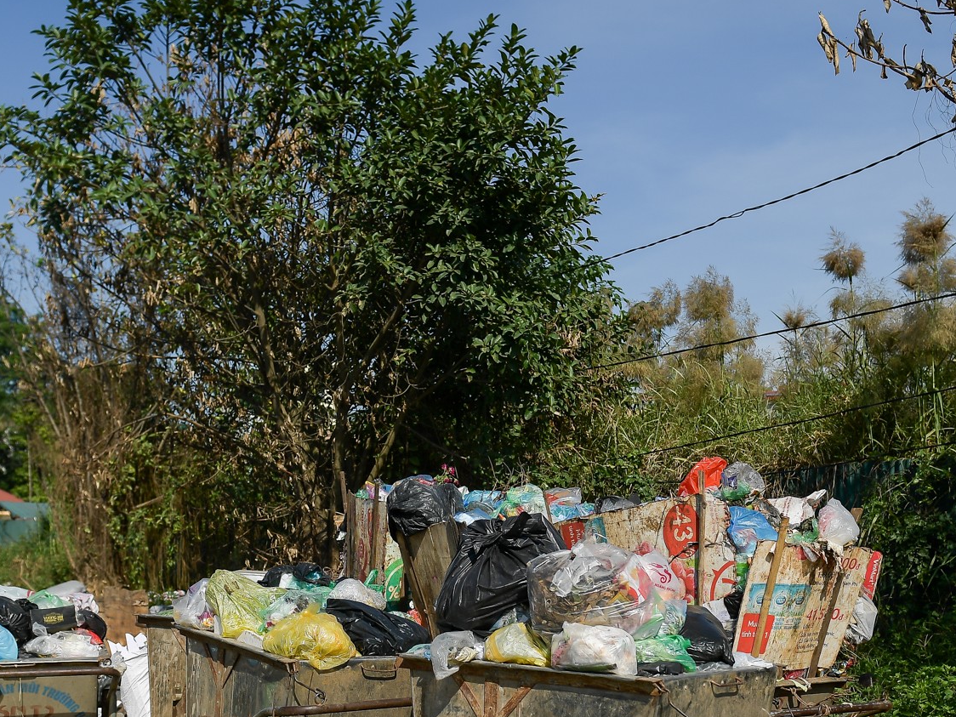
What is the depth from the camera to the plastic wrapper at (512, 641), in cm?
441.0
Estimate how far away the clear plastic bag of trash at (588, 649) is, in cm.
410.2
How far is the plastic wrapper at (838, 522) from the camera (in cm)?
726.6
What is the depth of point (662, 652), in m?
4.44
